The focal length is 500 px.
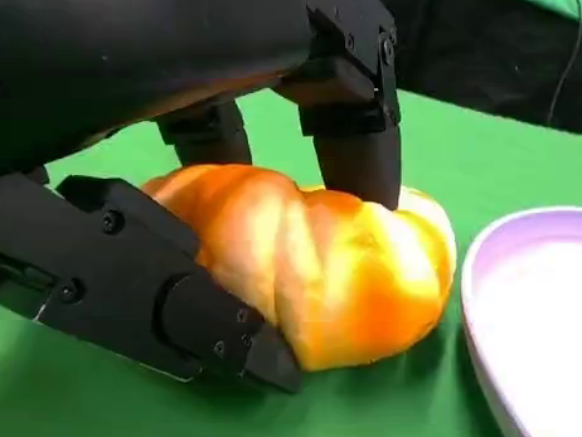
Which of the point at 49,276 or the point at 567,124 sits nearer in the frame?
the point at 49,276

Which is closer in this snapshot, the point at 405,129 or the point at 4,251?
the point at 4,251

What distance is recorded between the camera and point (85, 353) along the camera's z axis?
14.8 centimetres

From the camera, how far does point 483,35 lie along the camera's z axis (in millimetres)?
714

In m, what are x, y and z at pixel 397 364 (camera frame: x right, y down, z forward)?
(0.034, 0.047, 0.159)

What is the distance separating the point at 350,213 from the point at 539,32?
0.706 m

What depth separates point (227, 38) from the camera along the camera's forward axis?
7.2cm

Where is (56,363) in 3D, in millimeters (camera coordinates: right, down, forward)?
(-66, 41, 144)

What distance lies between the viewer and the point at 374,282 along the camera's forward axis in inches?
4.88

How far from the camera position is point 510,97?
739mm

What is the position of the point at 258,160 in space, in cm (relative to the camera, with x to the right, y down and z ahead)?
(-1.8, -3.3, 27.8)

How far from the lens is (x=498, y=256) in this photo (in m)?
0.193

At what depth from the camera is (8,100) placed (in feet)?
0.183

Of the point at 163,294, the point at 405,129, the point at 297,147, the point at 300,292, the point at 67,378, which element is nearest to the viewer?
the point at 163,294

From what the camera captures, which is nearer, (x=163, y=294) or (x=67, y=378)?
(x=163, y=294)

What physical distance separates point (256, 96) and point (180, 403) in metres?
0.276

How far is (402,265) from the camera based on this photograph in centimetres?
12.8

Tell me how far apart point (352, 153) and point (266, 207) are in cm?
3.2

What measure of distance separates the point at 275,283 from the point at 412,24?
2.320 feet

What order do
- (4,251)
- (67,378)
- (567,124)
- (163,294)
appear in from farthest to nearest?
1. (567,124)
2. (67,378)
3. (163,294)
4. (4,251)

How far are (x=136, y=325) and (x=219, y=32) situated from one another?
0.053 m

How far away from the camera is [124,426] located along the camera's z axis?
13.0 cm

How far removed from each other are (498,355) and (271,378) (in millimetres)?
86
